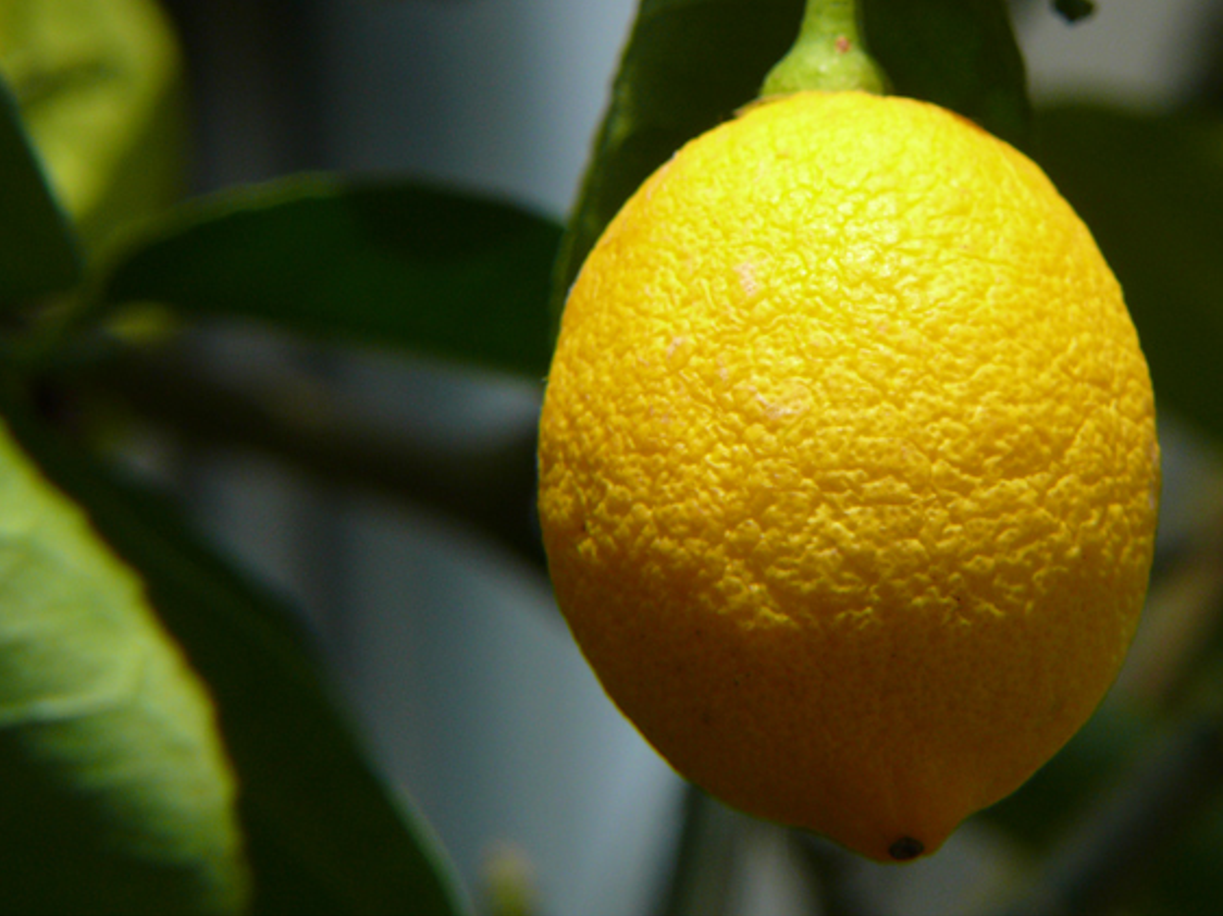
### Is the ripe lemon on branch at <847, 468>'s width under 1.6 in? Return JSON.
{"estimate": false}

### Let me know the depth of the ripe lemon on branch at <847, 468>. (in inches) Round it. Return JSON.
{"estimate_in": 9}

